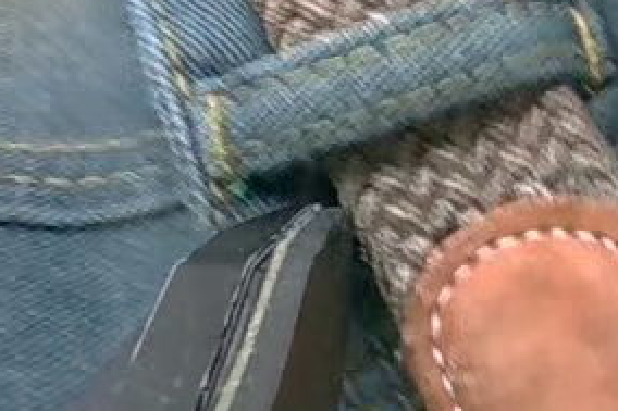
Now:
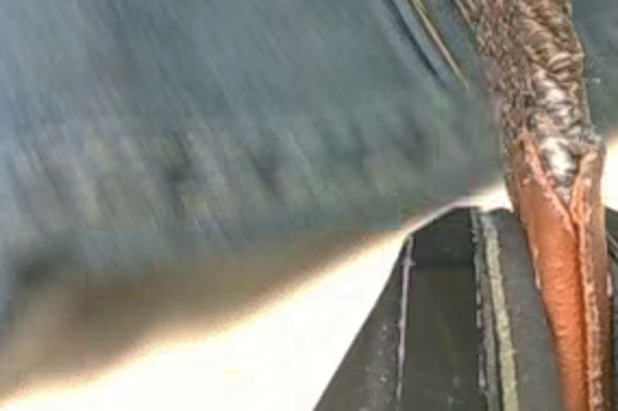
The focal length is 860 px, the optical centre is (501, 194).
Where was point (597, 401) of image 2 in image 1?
moved
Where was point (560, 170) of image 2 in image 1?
moved
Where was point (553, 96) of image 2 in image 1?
moved
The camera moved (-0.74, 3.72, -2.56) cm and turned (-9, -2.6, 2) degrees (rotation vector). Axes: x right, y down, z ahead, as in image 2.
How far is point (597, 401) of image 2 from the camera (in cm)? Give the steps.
In image 1: it moved, so can't triangulate
Depth ≈ 7.1 cm
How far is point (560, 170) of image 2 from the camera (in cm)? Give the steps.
In image 1: it moved, so can't triangulate
Depth ≈ 7.6 cm
